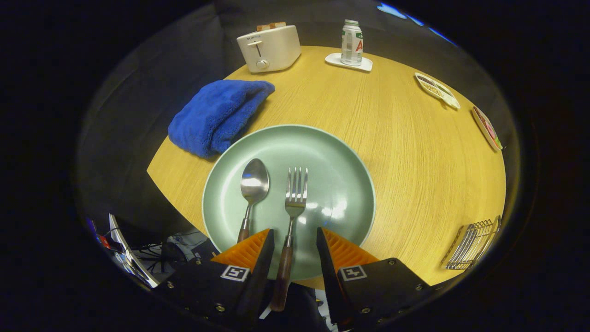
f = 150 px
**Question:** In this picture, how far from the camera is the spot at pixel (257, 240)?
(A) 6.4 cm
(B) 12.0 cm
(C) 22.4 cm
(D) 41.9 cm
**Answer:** B

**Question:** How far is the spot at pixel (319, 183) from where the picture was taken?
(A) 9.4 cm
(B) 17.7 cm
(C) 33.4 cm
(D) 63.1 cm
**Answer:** B

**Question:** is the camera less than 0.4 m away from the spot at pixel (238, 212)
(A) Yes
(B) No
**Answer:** A

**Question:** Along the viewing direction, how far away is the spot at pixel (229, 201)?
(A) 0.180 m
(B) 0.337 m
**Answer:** A

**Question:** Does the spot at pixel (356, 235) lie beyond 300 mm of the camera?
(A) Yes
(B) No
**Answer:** B

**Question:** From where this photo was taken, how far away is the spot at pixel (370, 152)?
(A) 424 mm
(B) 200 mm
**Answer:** B

